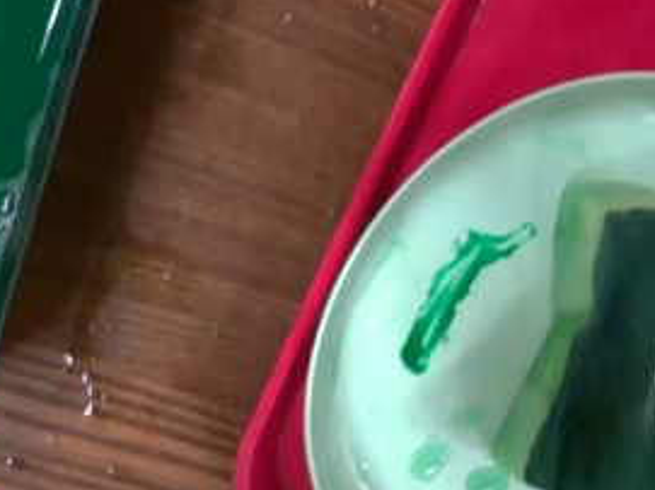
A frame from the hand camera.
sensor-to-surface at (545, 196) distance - 23.1 cm
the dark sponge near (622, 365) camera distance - 21.5 cm
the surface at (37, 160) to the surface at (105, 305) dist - 4.4 cm
